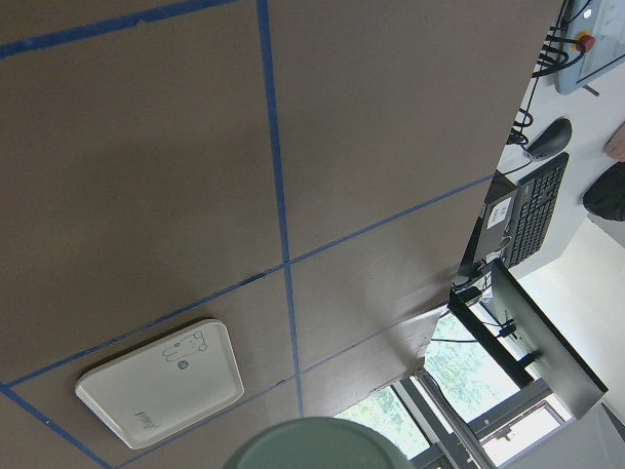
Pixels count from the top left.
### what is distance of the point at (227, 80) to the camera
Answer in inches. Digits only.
17.7

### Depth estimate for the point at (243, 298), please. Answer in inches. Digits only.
28.1

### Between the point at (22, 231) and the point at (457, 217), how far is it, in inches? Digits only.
26.7

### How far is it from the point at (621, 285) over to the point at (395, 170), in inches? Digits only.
82.2

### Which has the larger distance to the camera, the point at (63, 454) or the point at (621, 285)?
point at (621, 285)

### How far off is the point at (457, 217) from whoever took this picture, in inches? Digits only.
34.0

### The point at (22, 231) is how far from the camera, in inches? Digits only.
17.8

